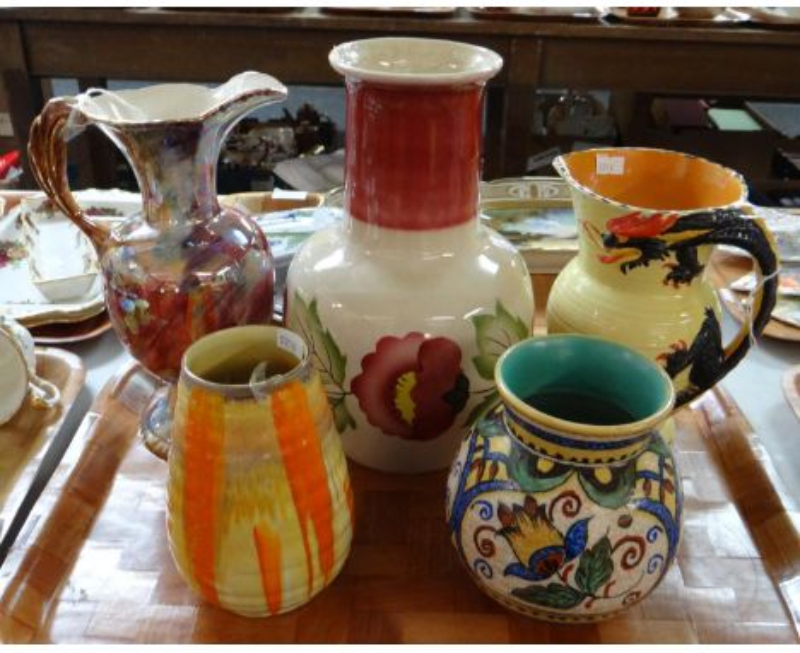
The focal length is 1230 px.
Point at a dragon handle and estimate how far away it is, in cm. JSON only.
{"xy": [764, 293], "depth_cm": 84.3}
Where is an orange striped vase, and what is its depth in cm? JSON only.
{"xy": [257, 474], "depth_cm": 72.7}
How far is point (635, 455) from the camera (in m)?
0.75
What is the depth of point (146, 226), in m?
0.88
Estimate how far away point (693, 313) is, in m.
0.86
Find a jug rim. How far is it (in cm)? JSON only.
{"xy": [166, 105], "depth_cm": 90.5}
